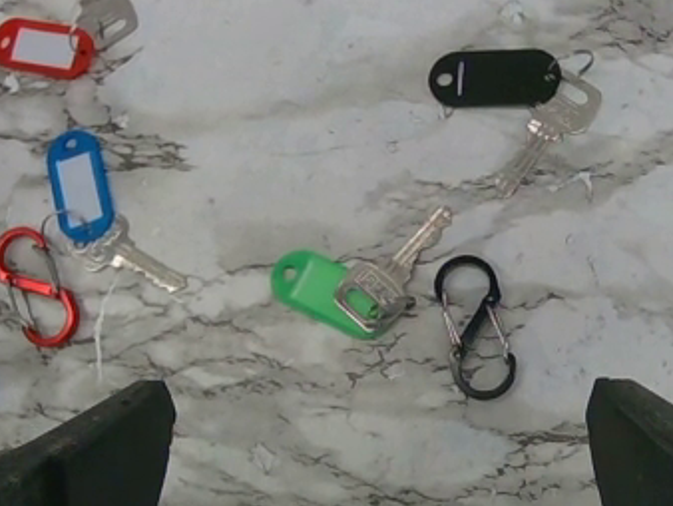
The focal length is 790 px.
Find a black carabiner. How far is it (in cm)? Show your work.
Position in the image: (460, 343)
Edges: (458, 256), (491, 399)
Apparent size = sqrt((491 - 458)^2 + (399 - 256)^2) = 147 px
Actual size: about 5.2 cm
Distance from the camera = focal length * actual size / apparent size = 790 * 5.2 / 147 = 27.9 cm
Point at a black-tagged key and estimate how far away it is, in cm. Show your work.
Position in the image: (474, 76)
Edges: (431, 78), (560, 78)
Apparent size = 560 - 431 = 129 px
Actual size: about 4.8 cm
Distance from the camera = focal length * actual size / apparent size = 790 * 4.8 / 129 = 29.4 cm
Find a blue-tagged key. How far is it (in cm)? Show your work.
Position in the image: (76, 166)
Edges: (54, 192), (106, 181)
Apparent size = sqrt((106 - 54)^2 + (192 - 181)^2) = 53 px
Actual size: about 2.2 cm
Distance from the camera = focal length * actual size / apparent size = 790 * 2.2 / 53 = 32.8 cm
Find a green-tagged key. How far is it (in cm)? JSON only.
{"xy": [305, 275], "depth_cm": 28.8}
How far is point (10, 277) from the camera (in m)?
0.30
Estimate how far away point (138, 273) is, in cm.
30.1
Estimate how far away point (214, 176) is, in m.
0.30
